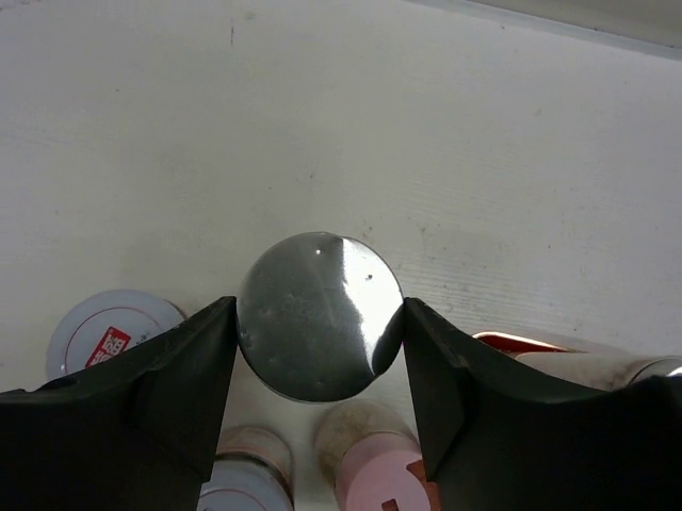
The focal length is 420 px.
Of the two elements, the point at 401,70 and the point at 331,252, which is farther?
the point at 401,70

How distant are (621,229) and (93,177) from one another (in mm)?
402

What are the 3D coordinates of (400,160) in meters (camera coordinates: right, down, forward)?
(0.051, -0.078, 0.318)

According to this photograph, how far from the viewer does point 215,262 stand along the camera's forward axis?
0.948ft

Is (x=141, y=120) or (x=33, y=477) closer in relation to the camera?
(x=33, y=477)

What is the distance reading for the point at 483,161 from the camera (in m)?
0.325

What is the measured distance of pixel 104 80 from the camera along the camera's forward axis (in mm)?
308

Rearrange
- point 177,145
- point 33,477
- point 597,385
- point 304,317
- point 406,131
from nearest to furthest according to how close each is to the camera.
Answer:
point 33,477
point 304,317
point 597,385
point 177,145
point 406,131

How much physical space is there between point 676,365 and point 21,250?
36.2 centimetres

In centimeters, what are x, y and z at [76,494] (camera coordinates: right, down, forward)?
(-4.0, 3.6, 6.4)

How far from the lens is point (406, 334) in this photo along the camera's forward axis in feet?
0.463

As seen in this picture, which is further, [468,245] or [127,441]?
[468,245]

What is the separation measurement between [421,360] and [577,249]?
10.38 inches

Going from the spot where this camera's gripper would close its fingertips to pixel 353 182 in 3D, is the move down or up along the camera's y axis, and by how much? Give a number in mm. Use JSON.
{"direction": "up", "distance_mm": 76}

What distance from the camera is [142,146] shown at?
0.985ft

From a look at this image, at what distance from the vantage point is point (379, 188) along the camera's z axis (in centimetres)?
31.2

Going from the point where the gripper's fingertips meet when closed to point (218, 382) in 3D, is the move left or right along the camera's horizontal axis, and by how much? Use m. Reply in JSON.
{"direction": "left", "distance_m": 0.030}

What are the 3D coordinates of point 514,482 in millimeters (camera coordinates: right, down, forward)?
(27, 33, 61)

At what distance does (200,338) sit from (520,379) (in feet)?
0.256

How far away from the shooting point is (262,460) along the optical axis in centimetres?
19.5

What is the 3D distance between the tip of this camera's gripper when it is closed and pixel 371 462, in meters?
0.075

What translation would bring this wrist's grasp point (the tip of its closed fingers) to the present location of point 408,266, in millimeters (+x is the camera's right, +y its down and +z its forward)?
(60, -13, 153)

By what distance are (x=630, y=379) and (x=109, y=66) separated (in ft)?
1.227

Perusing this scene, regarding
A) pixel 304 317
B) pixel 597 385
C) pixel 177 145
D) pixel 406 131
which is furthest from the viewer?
pixel 406 131

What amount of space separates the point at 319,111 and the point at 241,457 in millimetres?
245

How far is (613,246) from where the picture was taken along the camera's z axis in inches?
12.68

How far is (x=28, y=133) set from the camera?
0.965ft
